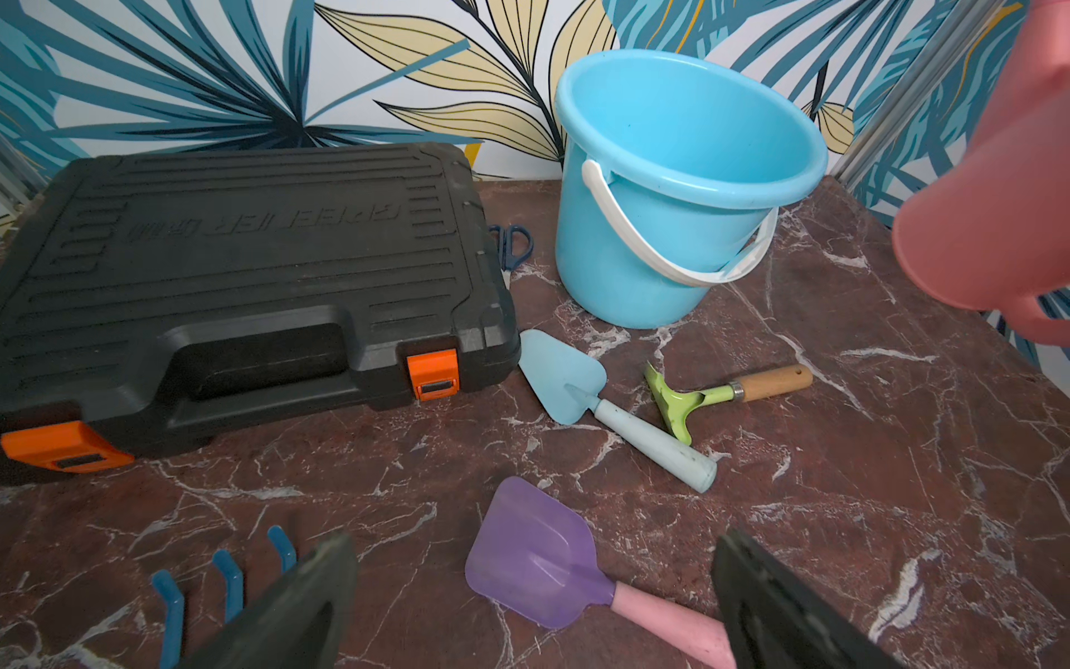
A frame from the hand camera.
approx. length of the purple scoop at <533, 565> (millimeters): 100
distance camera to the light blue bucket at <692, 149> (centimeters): 40.0
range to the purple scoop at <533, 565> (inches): 10.4
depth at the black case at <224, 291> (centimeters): 27.7
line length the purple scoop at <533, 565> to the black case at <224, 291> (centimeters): 29.2
